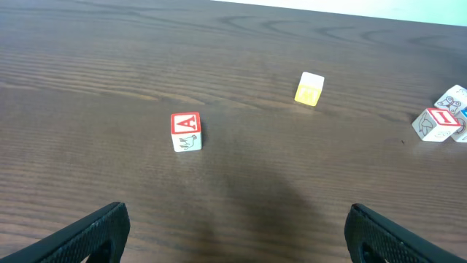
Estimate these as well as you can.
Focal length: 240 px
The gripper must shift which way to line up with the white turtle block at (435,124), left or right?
right
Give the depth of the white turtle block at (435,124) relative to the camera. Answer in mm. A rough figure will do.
approximately 282 millimetres
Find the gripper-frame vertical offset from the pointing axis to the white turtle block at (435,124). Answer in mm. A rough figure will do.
down by 44 millimetres
